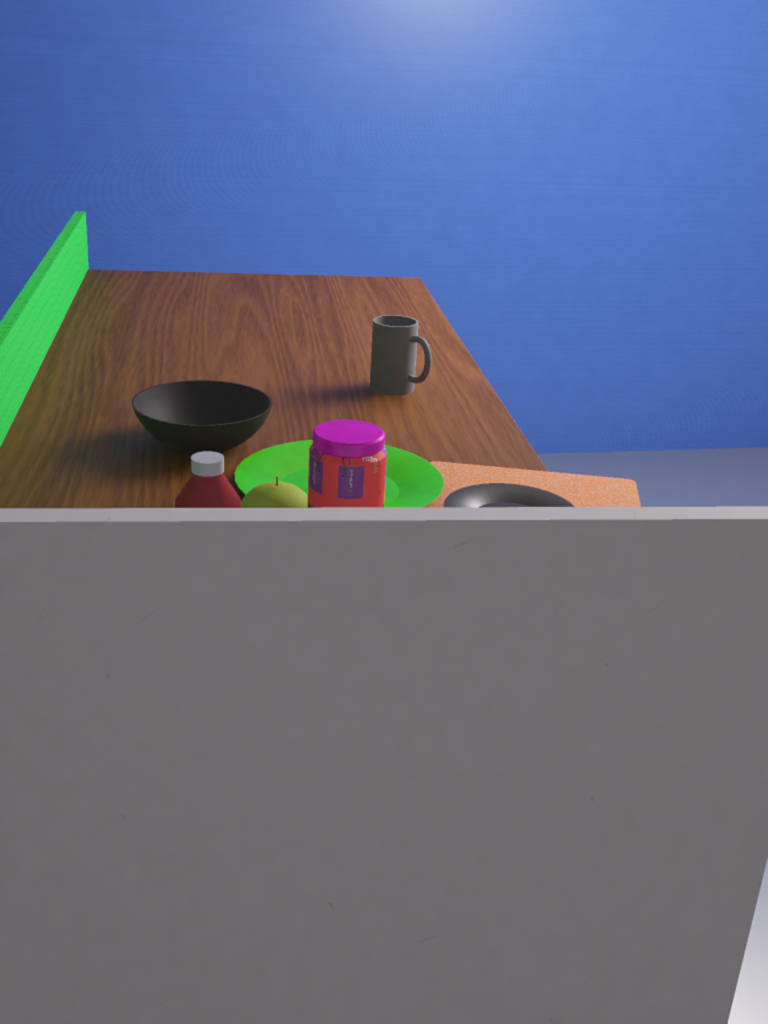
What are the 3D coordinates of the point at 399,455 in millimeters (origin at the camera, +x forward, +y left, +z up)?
(1432, -19, 71)

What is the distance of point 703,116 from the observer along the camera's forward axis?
142.51 inches

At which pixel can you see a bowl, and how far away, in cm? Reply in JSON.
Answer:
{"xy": [202, 410], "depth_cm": 153.8}

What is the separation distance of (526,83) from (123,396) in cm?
229.3

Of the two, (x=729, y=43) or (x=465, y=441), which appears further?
(x=729, y=43)

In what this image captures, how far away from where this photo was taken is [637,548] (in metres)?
0.762

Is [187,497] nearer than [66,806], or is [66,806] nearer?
[66,806]

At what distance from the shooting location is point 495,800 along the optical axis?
2.740ft

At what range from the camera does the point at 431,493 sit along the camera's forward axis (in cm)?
132.6

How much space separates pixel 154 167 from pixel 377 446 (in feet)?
8.251

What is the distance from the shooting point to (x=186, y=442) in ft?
4.615

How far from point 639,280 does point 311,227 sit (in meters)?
1.115

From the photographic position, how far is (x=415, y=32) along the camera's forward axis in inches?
131.44

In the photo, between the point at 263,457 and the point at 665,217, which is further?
the point at 665,217

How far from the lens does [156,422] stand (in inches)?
54.97

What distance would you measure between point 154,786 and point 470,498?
2.084ft

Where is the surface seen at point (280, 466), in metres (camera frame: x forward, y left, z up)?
(1.397, 0.126, 0.055)

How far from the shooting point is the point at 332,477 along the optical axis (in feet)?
3.624
